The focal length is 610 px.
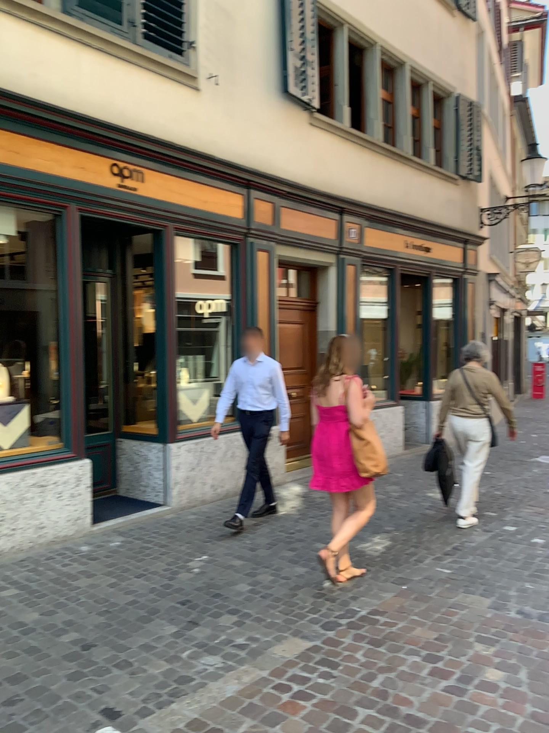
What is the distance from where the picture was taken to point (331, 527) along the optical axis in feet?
14.1

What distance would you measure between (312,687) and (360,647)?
0.47m

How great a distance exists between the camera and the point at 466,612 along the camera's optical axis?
362 centimetres

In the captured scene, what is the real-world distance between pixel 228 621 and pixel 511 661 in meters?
1.54

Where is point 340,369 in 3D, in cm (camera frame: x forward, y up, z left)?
(413, -3, -44)

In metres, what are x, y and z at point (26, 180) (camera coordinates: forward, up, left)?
(4.67, 1.40, 1.91)

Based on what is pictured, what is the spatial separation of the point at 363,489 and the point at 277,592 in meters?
0.88

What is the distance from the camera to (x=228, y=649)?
323cm

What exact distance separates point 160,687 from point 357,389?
6.86 feet

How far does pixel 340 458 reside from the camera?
4.02 metres

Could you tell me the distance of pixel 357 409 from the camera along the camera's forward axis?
404 centimetres

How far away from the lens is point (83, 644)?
3.29m

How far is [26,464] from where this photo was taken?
4.91 m

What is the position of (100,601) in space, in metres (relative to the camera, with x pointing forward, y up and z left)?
(3.82, -1.48, 1.10)

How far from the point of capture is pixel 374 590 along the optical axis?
13.1 feet

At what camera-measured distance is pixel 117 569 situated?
4.34 metres
